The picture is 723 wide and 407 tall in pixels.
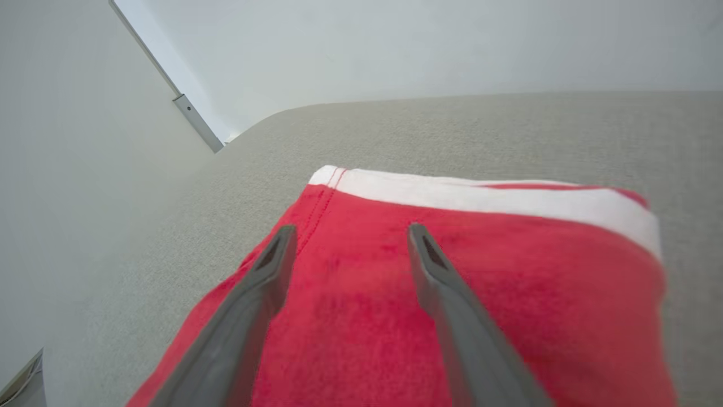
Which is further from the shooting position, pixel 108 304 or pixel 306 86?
pixel 306 86

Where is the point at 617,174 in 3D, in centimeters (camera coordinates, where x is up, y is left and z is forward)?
(1.8, -16.4, 17.0)

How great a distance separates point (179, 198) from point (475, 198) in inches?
13.20

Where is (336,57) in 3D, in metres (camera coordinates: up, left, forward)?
(0.259, 0.040, 0.491)

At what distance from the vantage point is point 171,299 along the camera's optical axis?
206 mm

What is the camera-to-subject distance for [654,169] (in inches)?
6.49

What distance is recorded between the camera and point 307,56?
52.5cm

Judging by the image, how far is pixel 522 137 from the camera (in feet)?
0.739

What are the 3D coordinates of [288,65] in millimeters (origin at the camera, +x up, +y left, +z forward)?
(284, 147, 569)

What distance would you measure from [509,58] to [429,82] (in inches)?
4.48

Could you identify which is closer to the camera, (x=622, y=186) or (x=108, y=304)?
(x=622, y=186)

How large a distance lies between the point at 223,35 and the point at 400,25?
0.452 metres

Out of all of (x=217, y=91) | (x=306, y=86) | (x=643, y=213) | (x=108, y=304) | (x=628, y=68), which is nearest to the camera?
(x=643, y=213)

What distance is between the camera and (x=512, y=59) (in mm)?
342

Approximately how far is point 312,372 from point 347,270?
0.193ft

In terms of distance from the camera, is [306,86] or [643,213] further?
[306,86]

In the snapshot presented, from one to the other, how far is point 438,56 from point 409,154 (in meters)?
0.223

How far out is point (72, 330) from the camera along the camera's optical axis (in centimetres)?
22.6

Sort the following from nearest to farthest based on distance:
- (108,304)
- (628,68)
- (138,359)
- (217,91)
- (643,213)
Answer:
(643,213), (138,359), (108,304), (628,68), (217,91)

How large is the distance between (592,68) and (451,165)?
0.239 meters

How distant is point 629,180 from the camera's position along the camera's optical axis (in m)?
0.164

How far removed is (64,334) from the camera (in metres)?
0.226

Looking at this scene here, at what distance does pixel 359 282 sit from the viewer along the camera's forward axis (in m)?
0.166
